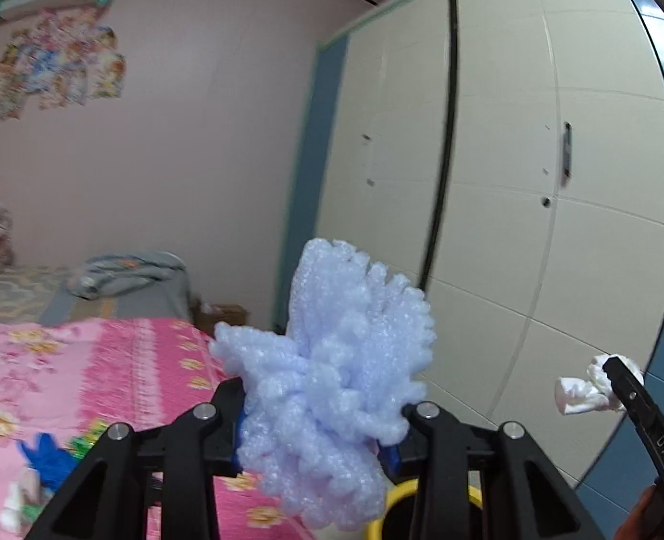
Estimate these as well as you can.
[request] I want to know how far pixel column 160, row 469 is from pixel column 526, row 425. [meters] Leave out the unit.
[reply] 0.861
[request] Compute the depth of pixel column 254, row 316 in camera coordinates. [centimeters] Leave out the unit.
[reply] 192.3
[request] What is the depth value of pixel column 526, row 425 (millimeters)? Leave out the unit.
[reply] 588
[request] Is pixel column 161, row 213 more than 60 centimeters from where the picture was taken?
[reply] yes
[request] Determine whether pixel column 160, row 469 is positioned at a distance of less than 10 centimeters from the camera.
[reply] yes
